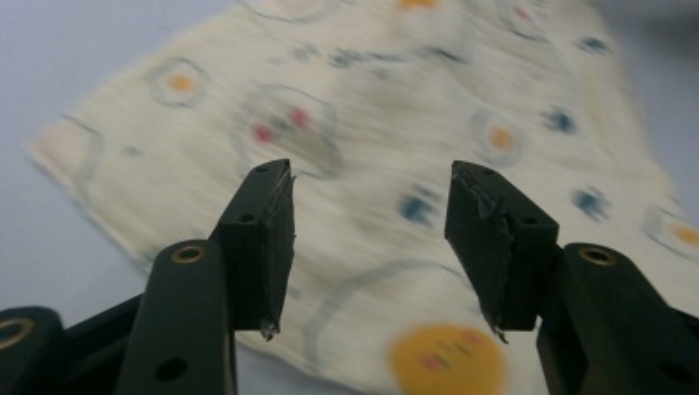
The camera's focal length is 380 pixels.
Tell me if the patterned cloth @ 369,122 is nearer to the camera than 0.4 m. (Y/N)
Y
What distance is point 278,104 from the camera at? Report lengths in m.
0.193 m.
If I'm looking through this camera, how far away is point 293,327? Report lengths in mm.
Looks like 140 mm.
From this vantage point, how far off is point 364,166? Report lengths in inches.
Depth: 7.0 in.
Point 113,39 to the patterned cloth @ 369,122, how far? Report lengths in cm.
The distance is about 14.9 cm.
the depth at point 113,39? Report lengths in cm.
Somewhere near 20.7 cm.
